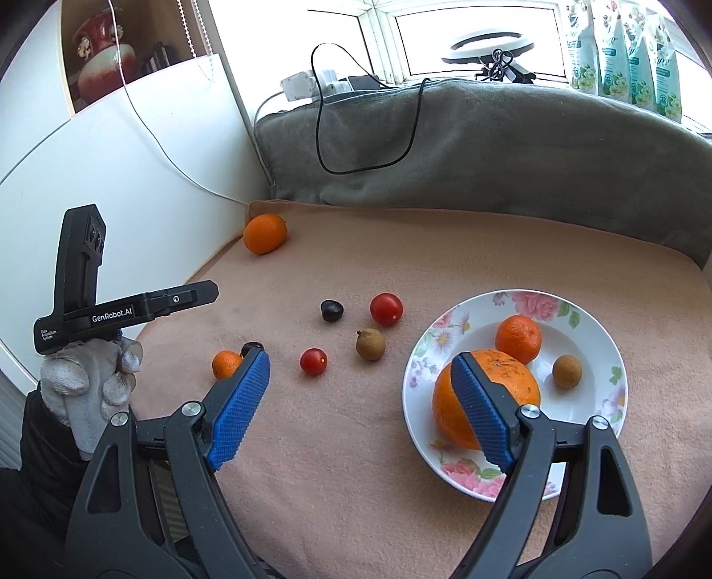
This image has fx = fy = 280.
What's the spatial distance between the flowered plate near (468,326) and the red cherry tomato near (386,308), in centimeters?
7.9cm
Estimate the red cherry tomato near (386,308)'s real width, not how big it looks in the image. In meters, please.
0.031m
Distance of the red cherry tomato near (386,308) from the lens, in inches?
10.3in
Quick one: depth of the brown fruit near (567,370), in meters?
0.155m
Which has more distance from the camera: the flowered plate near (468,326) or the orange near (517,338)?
the flowered plate
